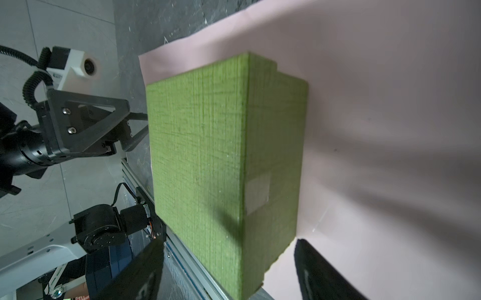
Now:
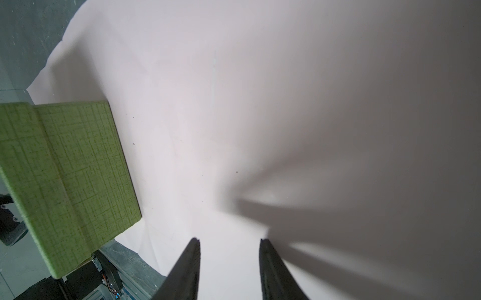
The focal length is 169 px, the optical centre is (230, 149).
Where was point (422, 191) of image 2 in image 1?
out of view
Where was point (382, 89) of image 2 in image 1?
out of view
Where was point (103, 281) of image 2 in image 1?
[148, 227]
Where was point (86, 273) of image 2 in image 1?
[137, 215]
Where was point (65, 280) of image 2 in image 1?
[120, 215]
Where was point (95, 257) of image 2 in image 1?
[145, 203]
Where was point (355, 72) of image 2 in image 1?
out of view
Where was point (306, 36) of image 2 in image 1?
out of view
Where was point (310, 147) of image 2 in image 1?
out of view
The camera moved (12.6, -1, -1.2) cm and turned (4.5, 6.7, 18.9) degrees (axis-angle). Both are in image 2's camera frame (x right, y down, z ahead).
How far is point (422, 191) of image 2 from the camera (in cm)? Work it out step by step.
In image 1: out of view, so can't triangulate
Estimated depth ≈ 5.2 cm
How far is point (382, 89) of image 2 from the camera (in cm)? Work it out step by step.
In image 1: out of view, so can't triangulate
Estimated depth ≈ 5.0 cm
